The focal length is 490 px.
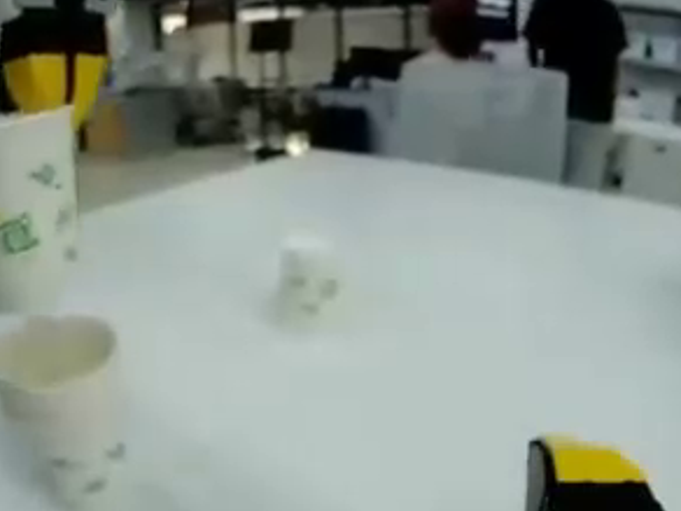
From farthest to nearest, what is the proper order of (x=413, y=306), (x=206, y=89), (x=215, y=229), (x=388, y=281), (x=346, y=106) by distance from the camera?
(x=206, y=89), (x=346, y=106), (x=215, y=229), (x=388, y=281), (x=413, y=306)

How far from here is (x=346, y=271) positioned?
596 mm

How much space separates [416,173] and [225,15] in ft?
16.568

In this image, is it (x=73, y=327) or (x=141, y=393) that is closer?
(x=73, y=327)

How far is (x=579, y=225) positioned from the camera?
2.564 ft

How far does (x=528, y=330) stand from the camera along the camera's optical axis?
46.9 centimetres

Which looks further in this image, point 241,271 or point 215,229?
point 215,229

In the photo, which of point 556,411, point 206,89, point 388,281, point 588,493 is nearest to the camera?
point 588,493

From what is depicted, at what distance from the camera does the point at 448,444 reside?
322 mm

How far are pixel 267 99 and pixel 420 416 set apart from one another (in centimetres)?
542.6

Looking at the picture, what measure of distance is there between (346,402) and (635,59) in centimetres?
503.2

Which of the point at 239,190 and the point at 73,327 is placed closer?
the point at 73,327

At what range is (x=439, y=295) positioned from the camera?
1.779 feet

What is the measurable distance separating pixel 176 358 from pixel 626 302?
0.500m

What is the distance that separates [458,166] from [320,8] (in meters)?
4.914

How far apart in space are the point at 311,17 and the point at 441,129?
4.866 m

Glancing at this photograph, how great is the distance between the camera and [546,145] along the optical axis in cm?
106.0

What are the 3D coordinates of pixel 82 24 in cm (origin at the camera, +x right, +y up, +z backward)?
(-11.6, 10.9, -18.9)

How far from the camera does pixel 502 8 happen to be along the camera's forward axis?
2764 mm

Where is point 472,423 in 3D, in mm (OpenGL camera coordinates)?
(102, -123, -344)

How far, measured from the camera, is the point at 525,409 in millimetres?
356

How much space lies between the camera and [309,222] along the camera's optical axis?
75.9 cm

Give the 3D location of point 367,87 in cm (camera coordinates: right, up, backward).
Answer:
(30.0, 159.9, -457.8)
